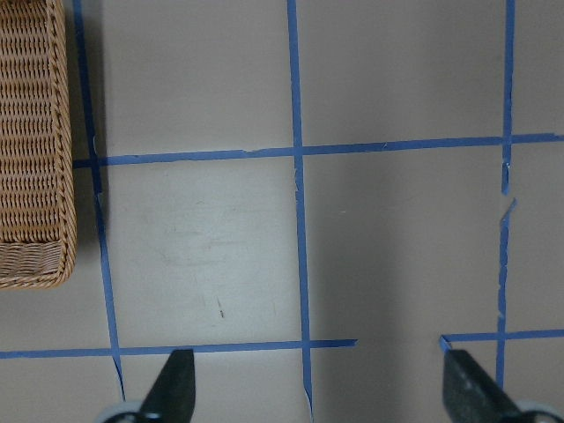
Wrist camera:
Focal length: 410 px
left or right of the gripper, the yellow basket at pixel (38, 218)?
left

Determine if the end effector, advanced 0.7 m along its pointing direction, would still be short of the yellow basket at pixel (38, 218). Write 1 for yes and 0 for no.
0

